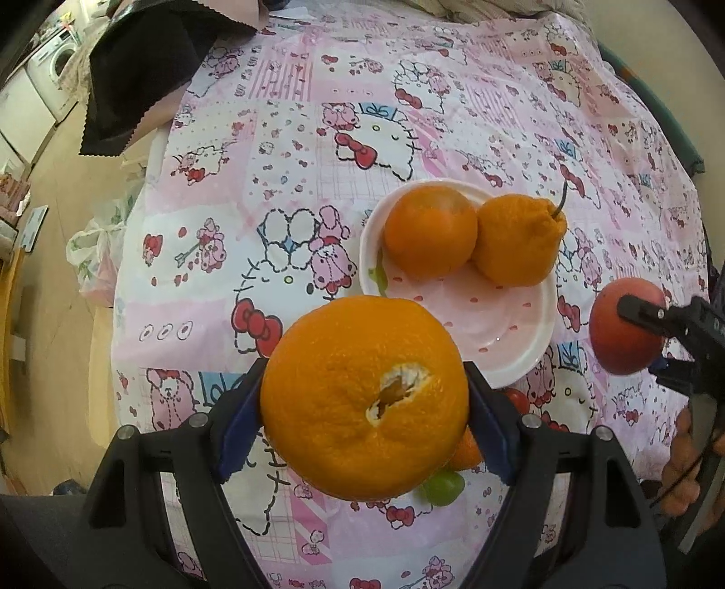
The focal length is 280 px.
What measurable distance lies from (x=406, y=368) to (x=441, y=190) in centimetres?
16.1

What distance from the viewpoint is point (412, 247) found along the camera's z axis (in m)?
0.198

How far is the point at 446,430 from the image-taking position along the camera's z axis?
0.251ft

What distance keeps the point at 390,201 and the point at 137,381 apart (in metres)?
0.263

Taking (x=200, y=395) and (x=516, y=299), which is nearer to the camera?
(x=200, y=395)

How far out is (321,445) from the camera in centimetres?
7.2

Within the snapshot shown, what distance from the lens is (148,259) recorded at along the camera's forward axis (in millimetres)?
205

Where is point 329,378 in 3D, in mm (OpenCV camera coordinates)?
(-10, 25, 77)

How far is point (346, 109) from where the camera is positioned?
29.6 cm

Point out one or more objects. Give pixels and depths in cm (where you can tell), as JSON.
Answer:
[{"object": "small orange fruit", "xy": [466, 451], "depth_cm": 16.6}, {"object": "plastic bag", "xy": [94, 253]}, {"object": "small green fruit", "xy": [444, 486], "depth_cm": 16.2}, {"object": "stem", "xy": [562, 202]}, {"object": "pink cartoon-print cloth", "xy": [272, 181], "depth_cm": 24.4}]

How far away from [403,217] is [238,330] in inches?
5.81

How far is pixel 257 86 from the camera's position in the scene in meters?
0.279

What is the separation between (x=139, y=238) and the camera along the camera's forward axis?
0.685 ft

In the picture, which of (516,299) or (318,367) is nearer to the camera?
(318,367)

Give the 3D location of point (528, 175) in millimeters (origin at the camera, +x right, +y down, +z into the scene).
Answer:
(223, -156, 309)

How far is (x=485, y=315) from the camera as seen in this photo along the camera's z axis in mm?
241

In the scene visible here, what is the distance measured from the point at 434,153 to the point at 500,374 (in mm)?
246

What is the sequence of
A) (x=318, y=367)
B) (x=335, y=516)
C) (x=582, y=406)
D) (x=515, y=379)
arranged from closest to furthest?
(x=318, y=367), (x=335, y=516), (x=515, y=379), (x=582, y=406)
